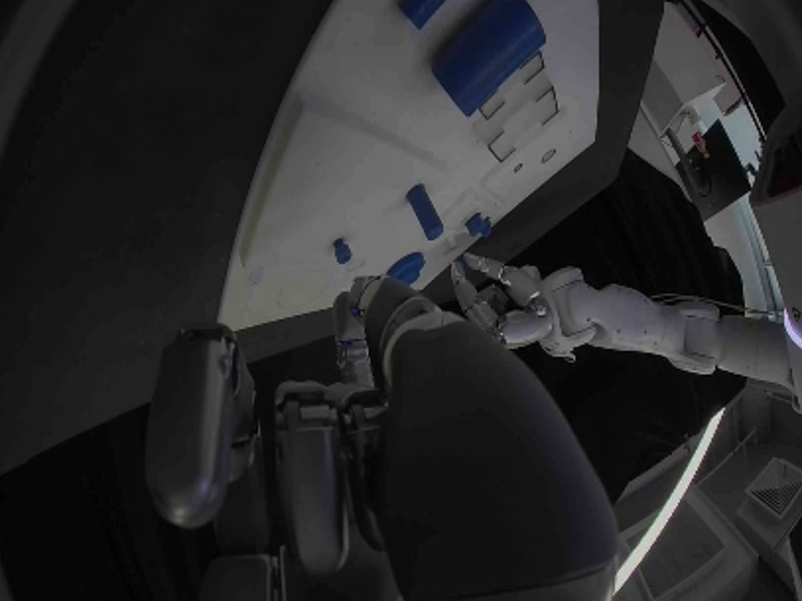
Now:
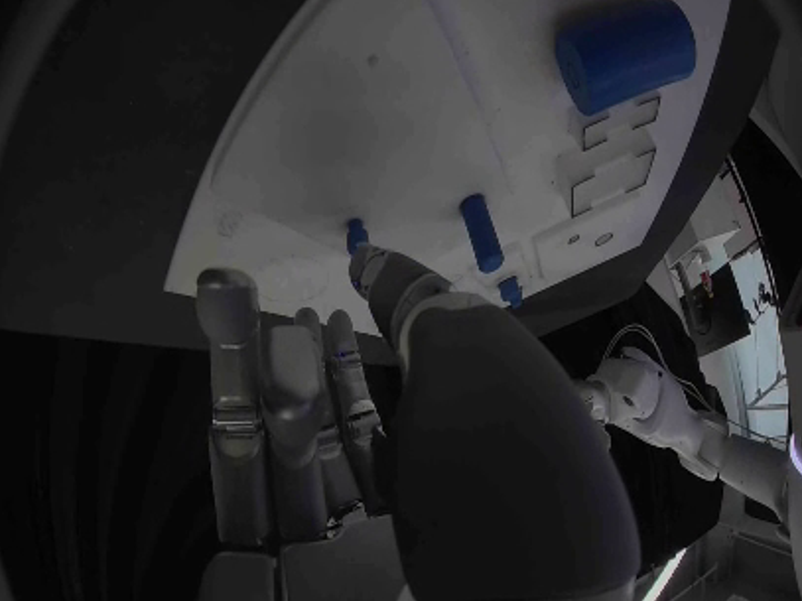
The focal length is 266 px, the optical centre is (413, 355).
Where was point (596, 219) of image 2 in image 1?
[528, 149]
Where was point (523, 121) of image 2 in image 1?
[432, 123]
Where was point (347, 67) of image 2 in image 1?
[305, 174]
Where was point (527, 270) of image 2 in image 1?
[487, 204]
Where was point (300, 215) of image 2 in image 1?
[302, 254]
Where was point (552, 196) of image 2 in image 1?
[482, 149]
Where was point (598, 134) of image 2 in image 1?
[495, 103]
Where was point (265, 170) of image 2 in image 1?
[274, 243]
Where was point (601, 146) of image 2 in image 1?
[502, 109]
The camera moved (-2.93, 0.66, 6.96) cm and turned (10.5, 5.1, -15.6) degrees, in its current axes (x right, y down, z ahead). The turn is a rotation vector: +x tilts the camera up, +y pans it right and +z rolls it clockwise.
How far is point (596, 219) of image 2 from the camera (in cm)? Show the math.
In image 1: (528, 149)
Lens distortion: too large to triangulate
Depth by eye ≈ 19.9 cm
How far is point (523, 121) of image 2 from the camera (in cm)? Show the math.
In image 1: (432, 123)
Lens distortion: too large to triangulate
Depth by eye ≈ 11.4 cm
